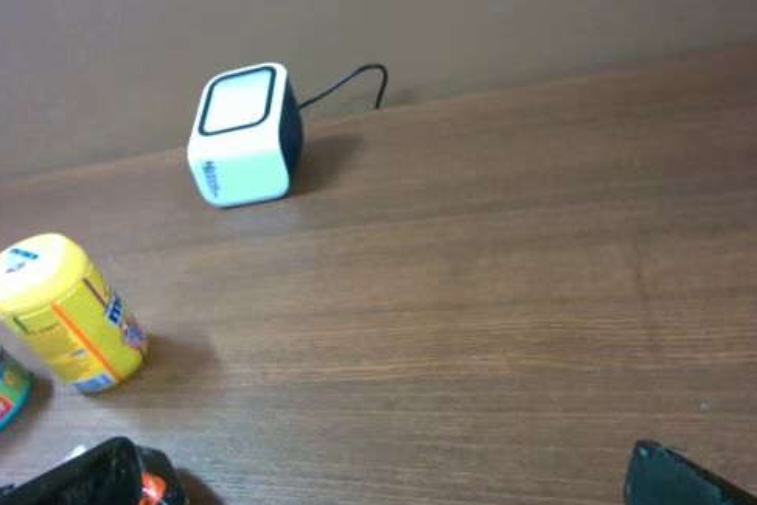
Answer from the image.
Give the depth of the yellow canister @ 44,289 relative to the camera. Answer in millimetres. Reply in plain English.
The yellow canister @ 44,289 lies at roughly 273 millimetres from the camera.
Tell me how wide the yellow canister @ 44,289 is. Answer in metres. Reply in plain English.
The width across the yellow canister @ 44,289 works out to 0.057 metres.
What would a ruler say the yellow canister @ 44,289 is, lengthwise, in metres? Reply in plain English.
A ruler laid along the yellow canister @ 44,289 would read about 0.101 metres.
